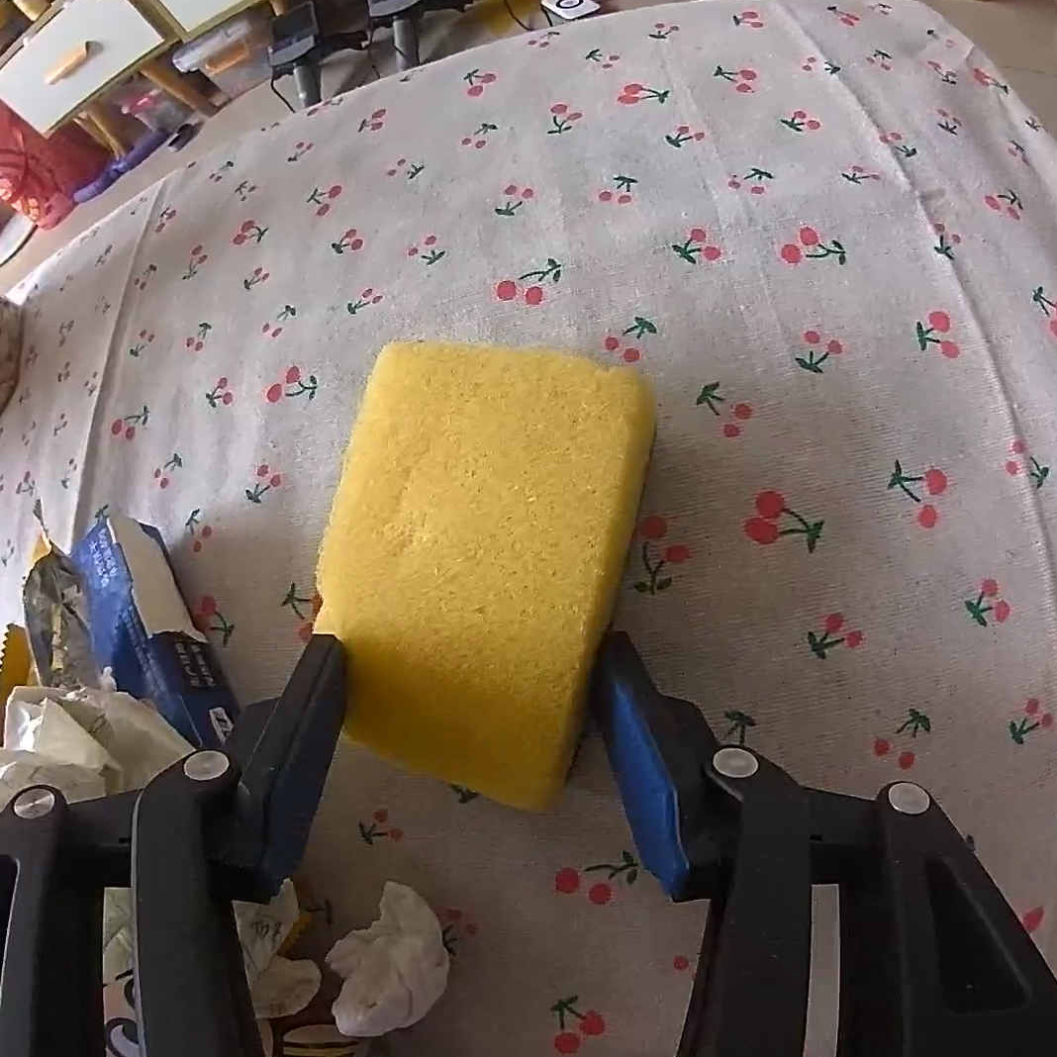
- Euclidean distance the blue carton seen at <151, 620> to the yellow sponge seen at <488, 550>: 0.100m
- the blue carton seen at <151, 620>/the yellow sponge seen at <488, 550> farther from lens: the blue carton
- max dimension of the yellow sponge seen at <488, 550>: 0.087m
